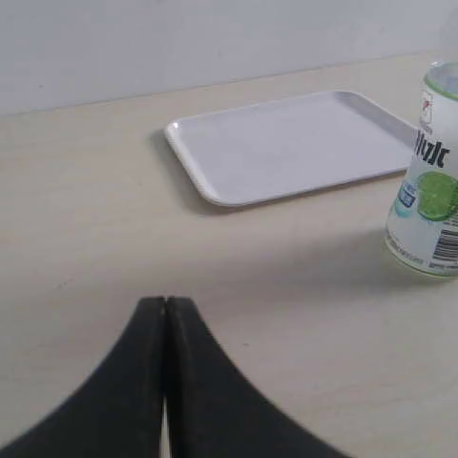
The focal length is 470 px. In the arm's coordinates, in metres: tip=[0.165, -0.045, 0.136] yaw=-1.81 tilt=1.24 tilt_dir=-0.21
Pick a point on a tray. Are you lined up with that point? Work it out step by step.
Tray: at (288, 147)
Spot straight below the gripper: below the picture
Error right in the picture ~ 0.121 m
Error up in the picture ~ 0.382 m
Picture right, in the arm's axes = (cos(yaw), sin(yaw)) = (cos(-1.81), sin(-1.81)) = (-0.237, -0.972)
Picture up, in the arm's axes = (-sin(yaw), cos(yaw)) = (0.972, -0.237)
Move = error right * picture right + error up * picture up = 0.121 * (-0.237, -0.972) + 0.382 * (0.972, -0.237) = (0.343, -0.208) m
Goal = tip + move = (0.165, -0.045) + (0.343, -0.208) = (0.508, -0.253) m
Length of the move = sqrt(0.343**2 + (-0.208)**2) = 0.401 m
Lined up (within 0.02 m)? 0.401 >= 0.02, so no
